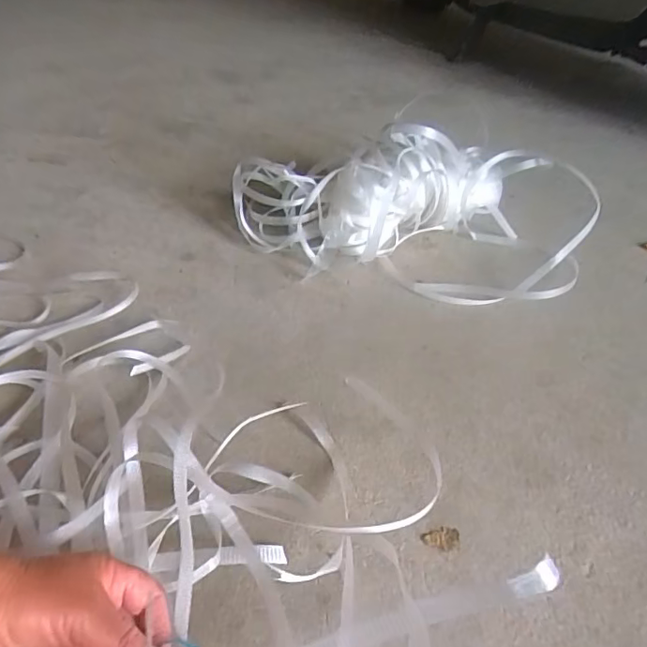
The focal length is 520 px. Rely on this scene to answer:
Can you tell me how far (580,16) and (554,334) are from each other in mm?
1079

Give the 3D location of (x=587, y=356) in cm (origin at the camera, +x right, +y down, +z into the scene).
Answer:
(29.4, 3.7, 58.0)

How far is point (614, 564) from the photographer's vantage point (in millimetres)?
405

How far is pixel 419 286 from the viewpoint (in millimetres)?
639

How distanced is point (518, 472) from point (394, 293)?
255mm

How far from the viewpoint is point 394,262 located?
2.237 feet

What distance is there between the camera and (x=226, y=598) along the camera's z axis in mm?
369

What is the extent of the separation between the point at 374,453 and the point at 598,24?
128.2cm

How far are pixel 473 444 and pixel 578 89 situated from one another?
1.231 meters

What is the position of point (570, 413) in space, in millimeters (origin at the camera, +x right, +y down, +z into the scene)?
(244, 89, 514)

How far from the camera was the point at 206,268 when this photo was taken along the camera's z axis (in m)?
0.662

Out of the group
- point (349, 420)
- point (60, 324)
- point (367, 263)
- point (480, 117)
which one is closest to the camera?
point (349, 420)

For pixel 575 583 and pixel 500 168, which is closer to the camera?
pixel 575 583

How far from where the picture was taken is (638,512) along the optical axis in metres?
0.439

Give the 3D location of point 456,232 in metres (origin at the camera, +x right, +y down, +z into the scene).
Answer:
(0.191, -0.132, 0.752)

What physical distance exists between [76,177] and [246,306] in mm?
469

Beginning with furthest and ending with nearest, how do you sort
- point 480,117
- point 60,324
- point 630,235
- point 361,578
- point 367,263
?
point 480,117
point 630,235
point 367,263
point 60,324
point 361,578

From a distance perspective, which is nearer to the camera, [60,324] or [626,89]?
[60,324]

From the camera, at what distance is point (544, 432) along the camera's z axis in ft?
1.616

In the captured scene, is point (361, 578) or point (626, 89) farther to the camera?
point (626, 89)

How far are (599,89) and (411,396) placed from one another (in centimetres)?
117.7

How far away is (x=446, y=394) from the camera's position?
518 millimetres

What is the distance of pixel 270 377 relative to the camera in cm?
52.4
